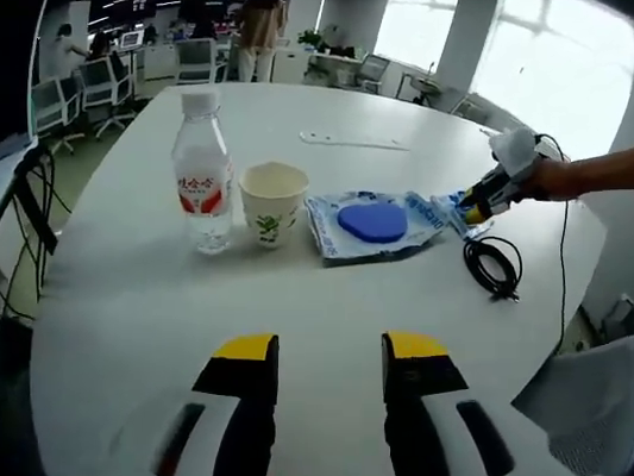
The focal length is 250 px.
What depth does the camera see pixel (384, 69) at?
approximately 2.473 m

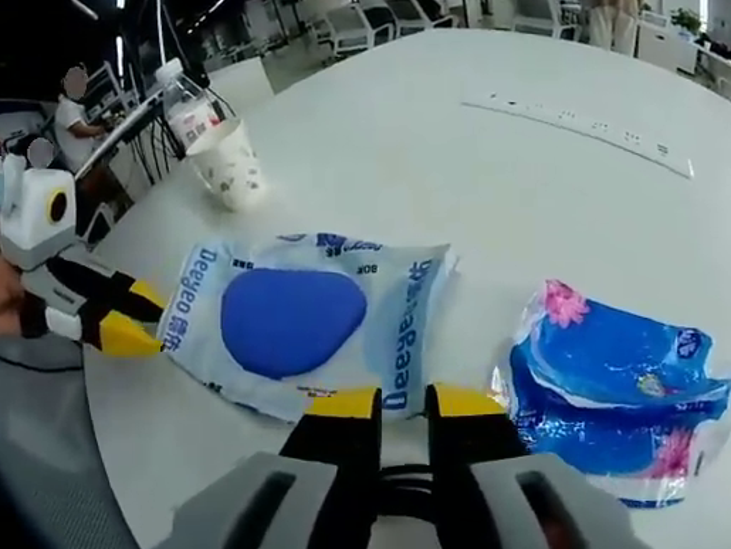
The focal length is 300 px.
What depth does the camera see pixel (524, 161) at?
approximately 0.221 m

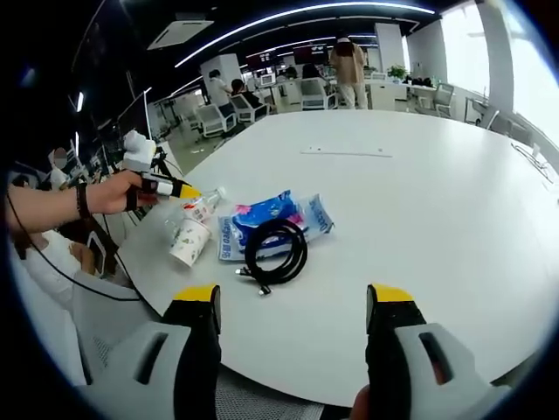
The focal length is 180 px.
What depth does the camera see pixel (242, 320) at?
approximately 0.215 m

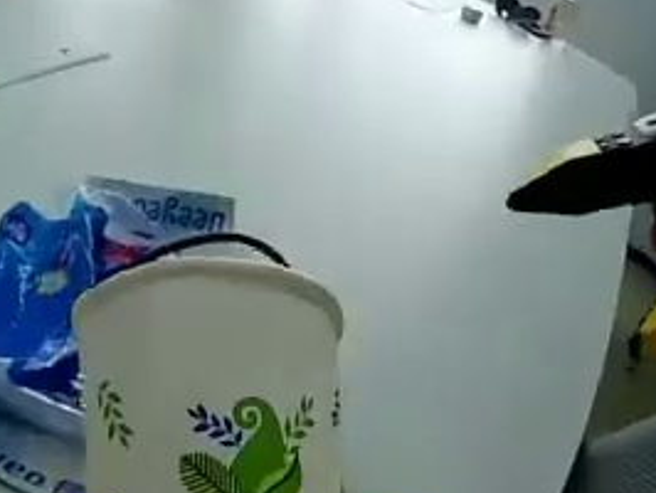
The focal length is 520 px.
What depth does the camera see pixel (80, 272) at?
approximately 0.238 m

